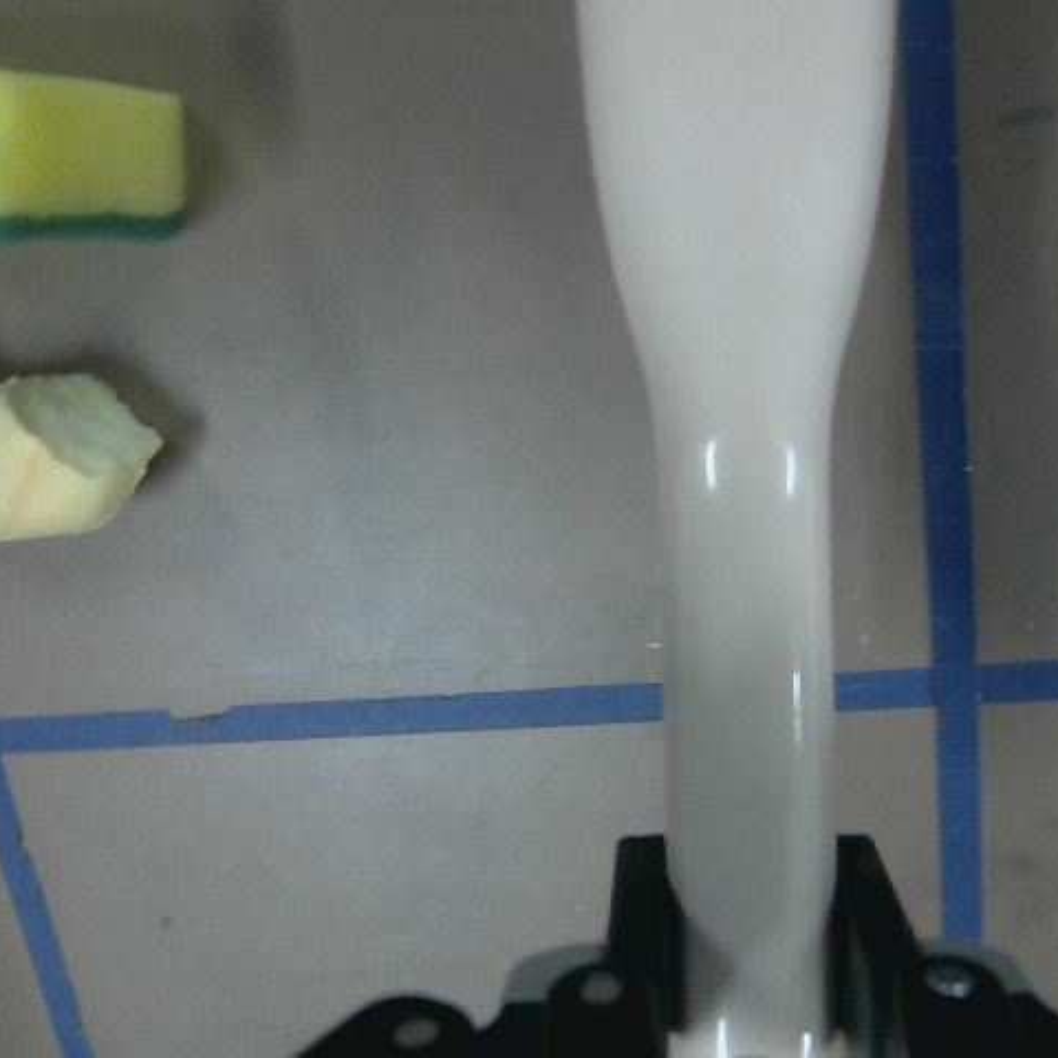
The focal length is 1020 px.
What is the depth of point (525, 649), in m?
0.241
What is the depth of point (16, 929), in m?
0.279
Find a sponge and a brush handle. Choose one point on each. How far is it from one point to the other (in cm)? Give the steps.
Sponge: at (62, 155), depth ≈ 17.7 cm
Brush handle: at (739, 111), depth ≈ 11.5 cm
Difference in the image plane ≈ 11.5 cm
Depth difference = 17.7 - 11.5 = 6.2 cm
Distance = sqrt(difference in the image plane^2 + depth difference^2) = sqrt(11.5^2 + 6.2^2) = 13.1 cm
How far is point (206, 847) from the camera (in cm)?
26.5
